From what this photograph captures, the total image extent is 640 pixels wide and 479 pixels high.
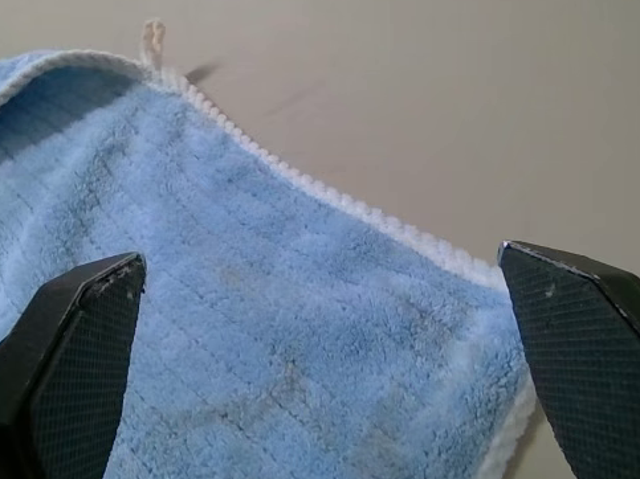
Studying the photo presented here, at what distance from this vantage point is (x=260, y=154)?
227 mm

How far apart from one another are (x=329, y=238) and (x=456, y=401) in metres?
0.07

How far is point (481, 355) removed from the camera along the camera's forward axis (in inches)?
5.96

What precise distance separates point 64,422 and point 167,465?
3.36 inches

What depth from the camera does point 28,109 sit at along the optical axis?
24.7 centimetres

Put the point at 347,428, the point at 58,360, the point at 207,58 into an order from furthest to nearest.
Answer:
the point at 207,58 > the point at 347,428 > the point at 58,360

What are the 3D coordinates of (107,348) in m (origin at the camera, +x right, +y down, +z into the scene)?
(-0.033, 0.017, 0.078)

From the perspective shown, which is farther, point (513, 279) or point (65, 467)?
point (513, 279)

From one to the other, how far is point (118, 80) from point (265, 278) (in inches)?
6.15

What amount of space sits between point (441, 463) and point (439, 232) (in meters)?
0.08

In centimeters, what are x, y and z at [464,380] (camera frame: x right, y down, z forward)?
(3.9, 3.9, 14.7)

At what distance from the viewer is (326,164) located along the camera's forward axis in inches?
8.71

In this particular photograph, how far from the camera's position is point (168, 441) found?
0.467 feet

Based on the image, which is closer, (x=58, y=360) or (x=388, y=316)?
(x=58, y=360)

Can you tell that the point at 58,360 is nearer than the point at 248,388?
Yes

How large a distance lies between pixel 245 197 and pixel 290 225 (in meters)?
0.03

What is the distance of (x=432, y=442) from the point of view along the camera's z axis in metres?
0.14

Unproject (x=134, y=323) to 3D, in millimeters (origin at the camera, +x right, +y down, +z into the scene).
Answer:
(-35, 16, 96)

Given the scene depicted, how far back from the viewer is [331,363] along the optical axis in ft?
0.51

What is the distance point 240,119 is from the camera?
25.0 centimetres

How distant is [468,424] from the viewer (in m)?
0.14

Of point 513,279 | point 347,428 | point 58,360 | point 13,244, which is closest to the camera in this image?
point 58,360
